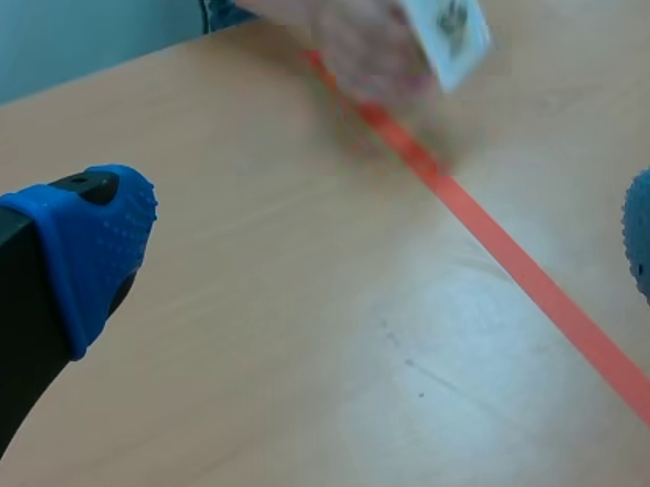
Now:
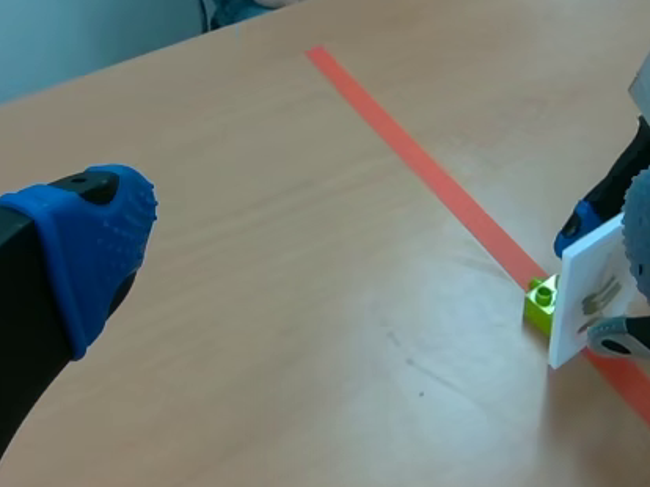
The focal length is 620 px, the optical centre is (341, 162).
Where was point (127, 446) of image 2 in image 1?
[129, 447]
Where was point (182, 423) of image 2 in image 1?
[184, 424]
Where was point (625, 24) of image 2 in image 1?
[626, 25]
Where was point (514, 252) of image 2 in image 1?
[514, 253]
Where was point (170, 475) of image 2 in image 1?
[171, 475]
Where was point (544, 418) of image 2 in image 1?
[544, 419]
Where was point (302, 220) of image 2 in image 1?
[303, 221]
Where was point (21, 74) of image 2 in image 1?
[22, 75]
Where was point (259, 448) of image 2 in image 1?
[260, 449]
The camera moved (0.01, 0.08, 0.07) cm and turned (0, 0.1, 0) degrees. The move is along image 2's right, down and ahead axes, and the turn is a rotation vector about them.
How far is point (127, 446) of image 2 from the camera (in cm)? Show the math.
Match in image 1: (129, 447)
Lens distortion: small
Without the rotation = (129, 447) rotated by (0, -0.1, 0) degrees = (128, 447)
Disparity in x = 128 − 127 = 1 px, too small to triangulate
Depth by eye ≈ 33.9 cm
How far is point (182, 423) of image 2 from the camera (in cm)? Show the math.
Match in image 1: (184, 424)
Lens distortion: small
Without the rotation = (184, 424) rotated by (0, -0.1, 0) degrees = (183, 424)
Disparity in x = 183 − 182 = 1 px, too small to triangulate
Depth by eye ≈ 34.5 cm
